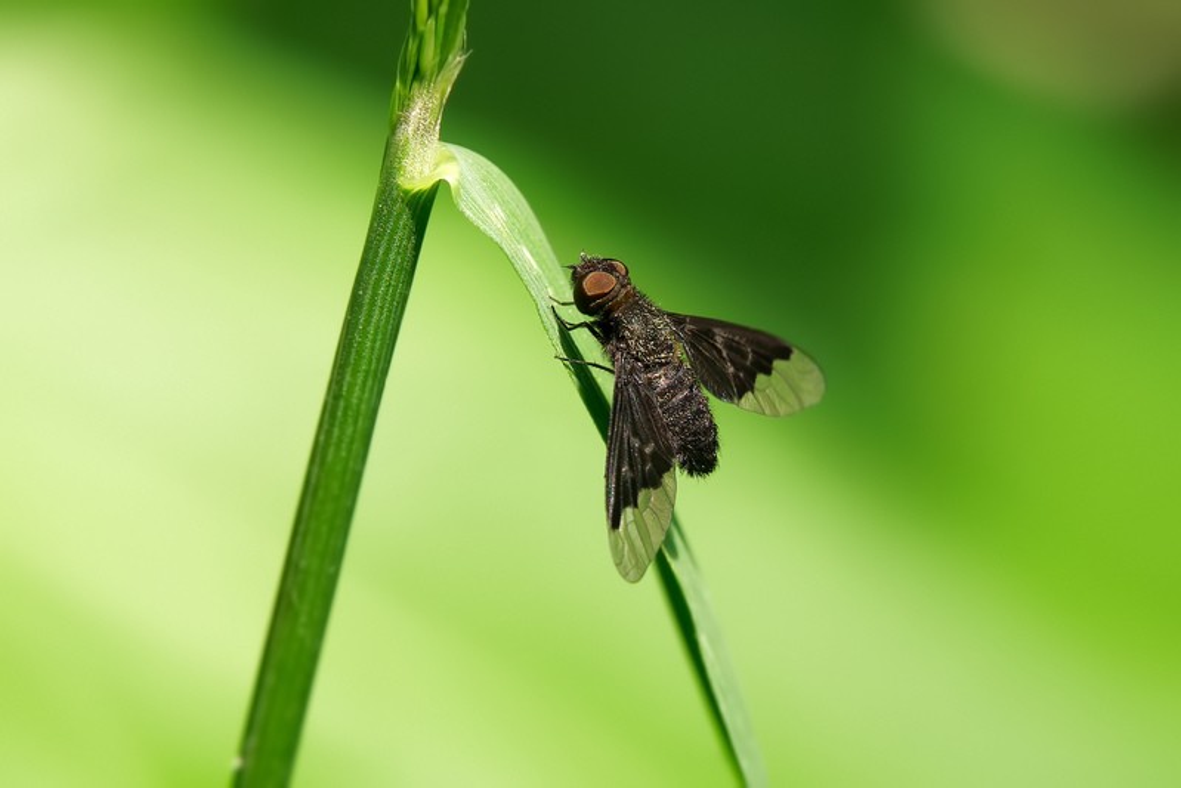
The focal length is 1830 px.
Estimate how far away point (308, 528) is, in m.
0.075
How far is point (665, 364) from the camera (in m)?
0.107
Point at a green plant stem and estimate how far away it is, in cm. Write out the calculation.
Position in the image: (331, 476)
Edges: (260, 782), (398, 139)
Apparent size = √((398 − 260)² + (782 − 139)²) = 658 px
Physical size ≈ 2.7 cm
Depth = focal length × physical size / apparent size = 1830 × 2.7 / 658 = 7.5 cm
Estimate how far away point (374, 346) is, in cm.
7.5
